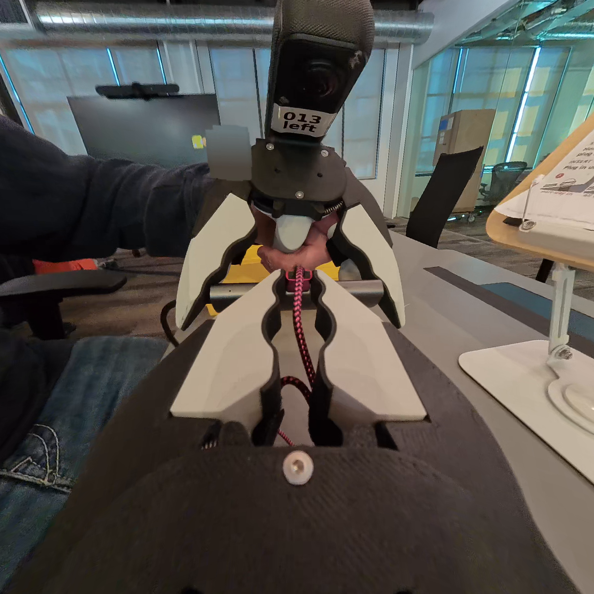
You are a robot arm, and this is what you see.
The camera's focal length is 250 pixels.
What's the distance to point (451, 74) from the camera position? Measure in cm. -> 425.8
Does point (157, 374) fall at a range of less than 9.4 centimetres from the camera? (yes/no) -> yes
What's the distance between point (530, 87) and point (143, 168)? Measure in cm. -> 690.3
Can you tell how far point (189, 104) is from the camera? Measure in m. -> 3.042
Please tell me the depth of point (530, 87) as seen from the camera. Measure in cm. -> 438.3
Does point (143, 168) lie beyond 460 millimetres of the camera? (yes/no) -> no
